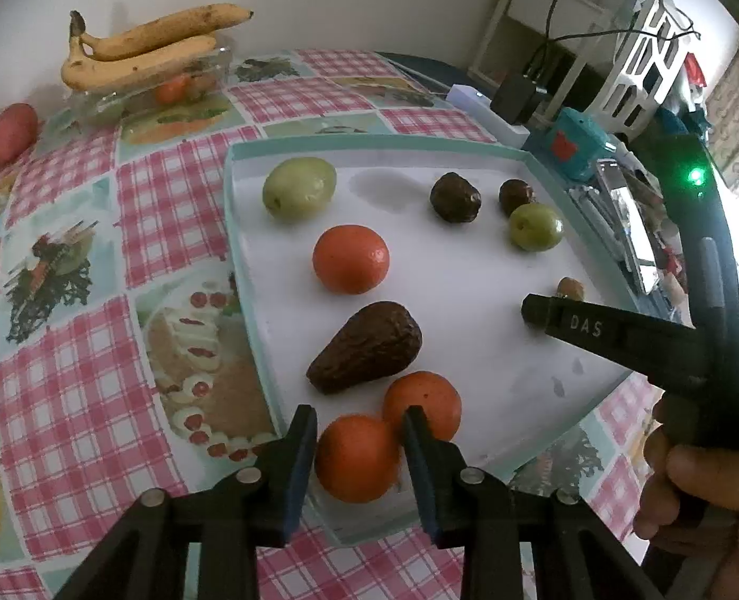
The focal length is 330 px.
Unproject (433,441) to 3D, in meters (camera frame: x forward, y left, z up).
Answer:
(0.092, -0.020, -0.043)

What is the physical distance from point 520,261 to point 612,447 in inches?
6.54

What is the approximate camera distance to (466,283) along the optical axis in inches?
8.20

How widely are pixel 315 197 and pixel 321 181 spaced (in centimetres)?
1.1

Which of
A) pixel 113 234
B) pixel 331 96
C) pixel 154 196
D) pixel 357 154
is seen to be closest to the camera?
pixel 113 234

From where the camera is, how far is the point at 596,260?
25.3 cm

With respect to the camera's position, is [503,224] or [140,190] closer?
[140,190]

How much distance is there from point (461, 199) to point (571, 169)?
288 mm

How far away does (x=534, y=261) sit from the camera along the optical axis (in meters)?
0.24

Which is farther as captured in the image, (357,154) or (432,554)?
(357,154)

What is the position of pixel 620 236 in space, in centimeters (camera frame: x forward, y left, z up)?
(28.7, -28.7, 8.0)

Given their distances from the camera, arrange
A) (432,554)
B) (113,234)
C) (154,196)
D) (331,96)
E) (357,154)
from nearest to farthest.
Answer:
(432,554) < (113,234) < (154,196) < (357,154) < (331,96)

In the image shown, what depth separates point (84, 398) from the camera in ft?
0.38

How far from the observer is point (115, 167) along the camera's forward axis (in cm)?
18.8

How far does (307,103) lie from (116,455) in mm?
322

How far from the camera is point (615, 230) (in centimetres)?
30.7

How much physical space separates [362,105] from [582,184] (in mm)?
317

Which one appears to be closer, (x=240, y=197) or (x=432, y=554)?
(x=432, y=554)

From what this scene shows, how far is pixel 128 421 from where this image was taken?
0.388 ft

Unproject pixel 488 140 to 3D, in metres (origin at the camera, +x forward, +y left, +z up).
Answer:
(0.328, -0.138, 0.187)

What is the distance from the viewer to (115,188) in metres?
0.18

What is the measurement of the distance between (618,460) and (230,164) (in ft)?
1.14

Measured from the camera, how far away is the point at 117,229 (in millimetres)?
168
